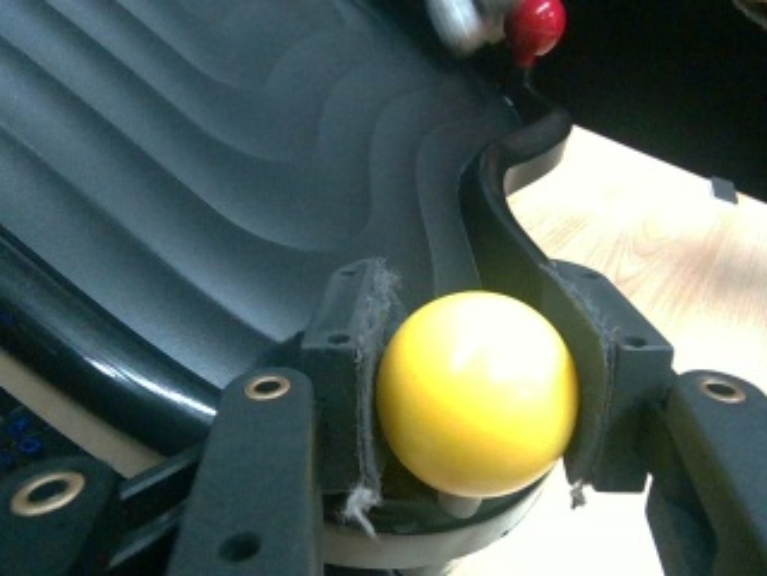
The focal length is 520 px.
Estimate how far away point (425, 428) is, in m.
0.07
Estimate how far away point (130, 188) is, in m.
0.11
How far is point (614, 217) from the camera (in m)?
0.42
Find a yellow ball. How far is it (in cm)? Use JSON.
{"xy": [475, 378], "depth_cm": 7.1}
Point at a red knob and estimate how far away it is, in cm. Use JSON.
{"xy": [535, 22], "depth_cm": 28.1}
